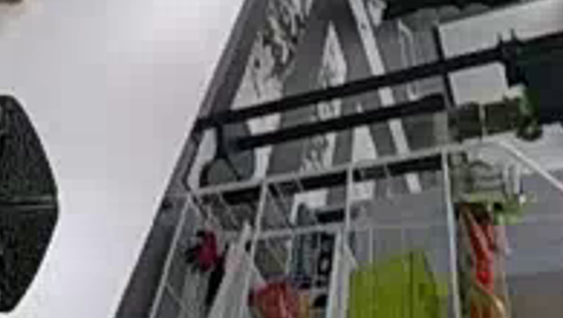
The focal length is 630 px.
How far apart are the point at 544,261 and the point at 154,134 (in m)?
2.028

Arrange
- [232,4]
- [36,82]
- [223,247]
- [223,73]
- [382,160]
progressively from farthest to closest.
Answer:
[223,73] > [223,247] > [382,160] > [232,4] > [36,82]

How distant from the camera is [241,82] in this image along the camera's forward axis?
9.544 ft

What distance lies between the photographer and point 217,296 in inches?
78.80

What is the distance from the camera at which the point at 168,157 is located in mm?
563

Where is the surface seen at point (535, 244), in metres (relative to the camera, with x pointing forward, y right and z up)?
(2.257, 0.911, -0.309)

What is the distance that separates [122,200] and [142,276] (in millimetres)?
1447

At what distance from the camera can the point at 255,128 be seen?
295.5 cm

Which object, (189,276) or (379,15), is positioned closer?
(189,276)

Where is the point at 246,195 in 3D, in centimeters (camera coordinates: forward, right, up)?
(231.0, -13.0, -13.6)

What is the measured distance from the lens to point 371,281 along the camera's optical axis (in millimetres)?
1589

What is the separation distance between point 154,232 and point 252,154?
2.984 ft

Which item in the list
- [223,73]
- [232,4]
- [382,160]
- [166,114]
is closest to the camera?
[166,114]

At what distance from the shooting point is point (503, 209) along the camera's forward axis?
69.55 inches

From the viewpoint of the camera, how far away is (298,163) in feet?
11.320

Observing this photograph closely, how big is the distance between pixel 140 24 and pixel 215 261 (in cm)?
153.0

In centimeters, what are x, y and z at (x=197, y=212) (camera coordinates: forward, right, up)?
(214.3, -29.0, -18.5)

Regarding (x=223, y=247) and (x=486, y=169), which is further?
(x=223, y=247)

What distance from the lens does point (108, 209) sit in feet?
1.529

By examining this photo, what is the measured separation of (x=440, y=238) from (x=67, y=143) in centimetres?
179.0

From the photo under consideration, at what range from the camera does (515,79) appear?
1.956 meters

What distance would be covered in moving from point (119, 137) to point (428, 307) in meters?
1.235

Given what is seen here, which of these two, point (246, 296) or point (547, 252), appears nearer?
point (246, 296)
